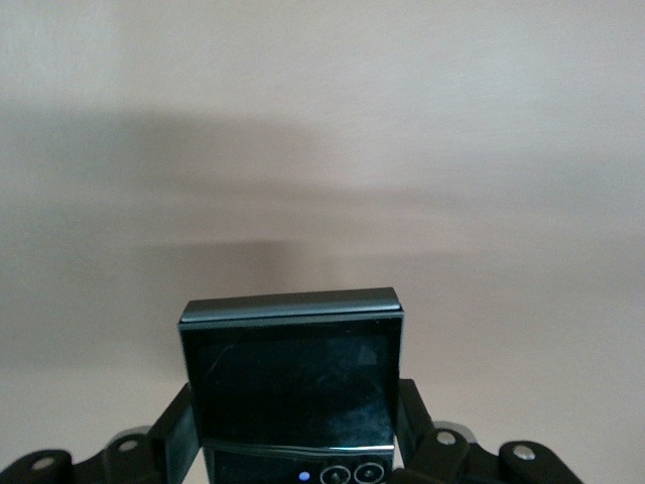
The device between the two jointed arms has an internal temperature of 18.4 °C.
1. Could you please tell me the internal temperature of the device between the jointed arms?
It is 18.4 °C.
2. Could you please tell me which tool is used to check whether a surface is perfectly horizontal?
A spirit level.
3. Camera distance of point column 281, row 277 in m?
0.217
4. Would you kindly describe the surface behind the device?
It is a plain, pale greyish-beige surface with soft shadows across it.
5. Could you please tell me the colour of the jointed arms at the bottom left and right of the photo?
The jointed arms are black.
6. Give me the range from the camera to point column 571, row 282. Answer in m.
0.232
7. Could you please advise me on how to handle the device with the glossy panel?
Please hold it gently by its edges, and avoid pressing on or scratching the glossy panel.
